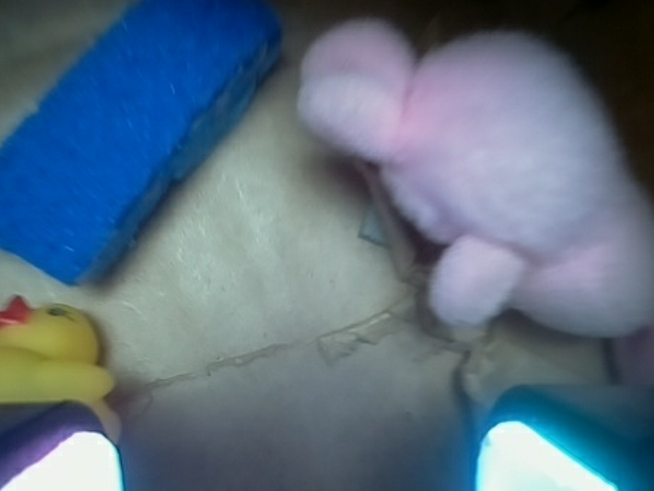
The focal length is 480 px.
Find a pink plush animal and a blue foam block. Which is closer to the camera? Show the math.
Pink plush animal: at (510, 186), depth ≈ 7.3 cm
Blue foam block: at (116, 121), depth ≈ 9.3 cm
Compare the depths: 7.3 < 9.3
Closer: pink plush animal
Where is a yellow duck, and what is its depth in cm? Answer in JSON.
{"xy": [32, 358], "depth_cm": 8.3}
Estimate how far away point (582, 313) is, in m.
0.083
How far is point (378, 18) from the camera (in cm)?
11.5
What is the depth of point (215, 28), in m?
0.095
